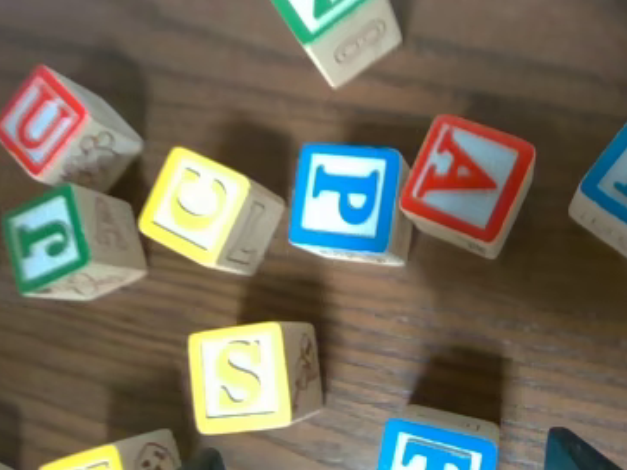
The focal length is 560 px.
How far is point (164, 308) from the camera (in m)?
0.205
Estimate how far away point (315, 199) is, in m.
0.162
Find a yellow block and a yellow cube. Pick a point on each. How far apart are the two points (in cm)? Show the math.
Yellow block: pixel (239, 355), depth ≈ 16.3 cm
Yellow cube: pixel (211, 215), depth ≈ 17.0 cm
Difference across the image ≈ 4.3 cm
Depth difference = 17.0 - 16.3 = 0.7 cm
Distance = √(difference across the image² + depth difference²) = √(4.3² + 0.7²) = 4.4 cm
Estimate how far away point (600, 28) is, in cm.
17.7
